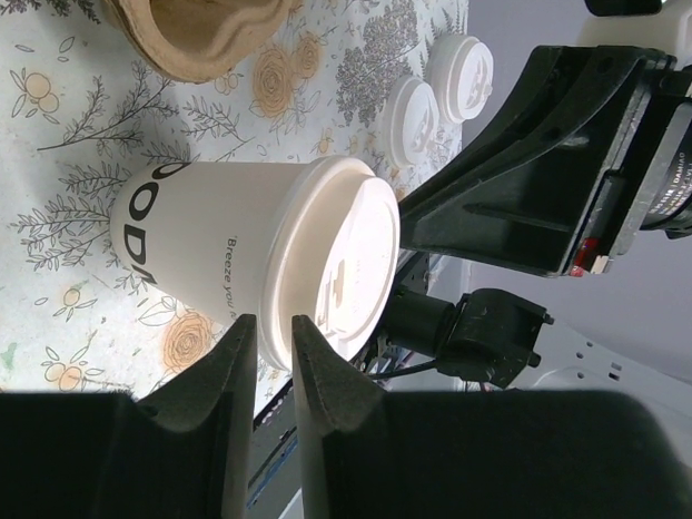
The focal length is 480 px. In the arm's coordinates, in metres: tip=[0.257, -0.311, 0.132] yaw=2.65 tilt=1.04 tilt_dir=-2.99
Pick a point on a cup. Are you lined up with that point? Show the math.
Cup: at (262, 240)
Going straight down, the gripper lands at: (64, 247)
Gap right in the image ≈ 0.014 m
Gap up in the image ≈ 0.019 m
Image right, in the arm's axes = (cos(yaw), sin(yaw)) = (cos(2.65), sin(2.65)) = (-0.882, 0.472)
Image up, in the arm's axes = (-sin(yaw), cos(yaw)) = (-0.472, -0.882)
Move = gap right * image right + gap up * image up = 0.014 * (-0.882, 0.472) + 0.019 * (-0.472, -0.882) = (-0.021, -0.010) m
Goal = tip + move = (0.257, -0.311) + (-0.021, -0.010) = (0.236, -0.321) m
Length of the move = sqrt((-0.021)^2 + (-0.010)^2) = 0.023 m
Lined up (within 0.02 m)? 0.023 >= 0.02, so no
